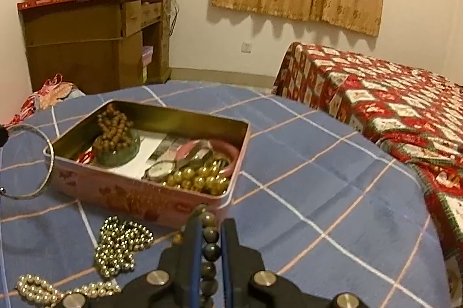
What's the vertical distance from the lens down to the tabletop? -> 7.7 inches
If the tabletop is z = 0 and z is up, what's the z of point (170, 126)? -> 1.1 inches
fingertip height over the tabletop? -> 3.6 inches
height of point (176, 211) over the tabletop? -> 1.2 inches
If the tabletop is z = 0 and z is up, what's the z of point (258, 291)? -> 5.0 inches
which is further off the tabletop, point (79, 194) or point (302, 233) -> point (79, 194)
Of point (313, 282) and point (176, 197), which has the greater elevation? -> point (176, 197)
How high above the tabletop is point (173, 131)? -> 0.7 inches
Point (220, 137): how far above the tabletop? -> 0.8 inches
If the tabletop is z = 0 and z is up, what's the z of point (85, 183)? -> 1.5 inches
